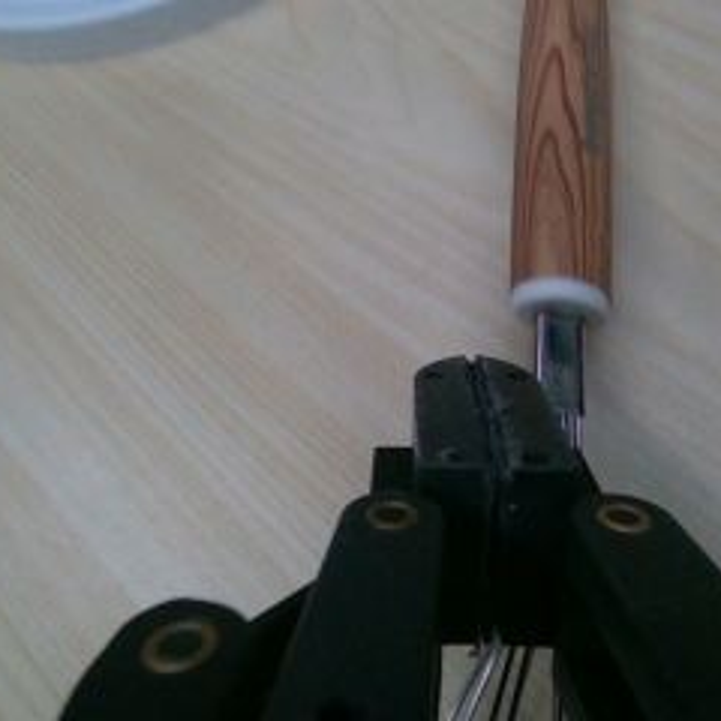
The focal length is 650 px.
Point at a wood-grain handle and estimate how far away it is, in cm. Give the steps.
Location: (563, 217)
Endpoints: (518, 157), (608, 157)
Size in the image = 608 − 518 = 90 px
Physical size ≈ 1.9 cm
Distance = focal length × physical size / size in the image = 650 × 1.9 / 90 = 13.7 cm
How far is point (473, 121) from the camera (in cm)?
16.7
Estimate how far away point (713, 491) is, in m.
0.13
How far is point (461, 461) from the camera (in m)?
0.08
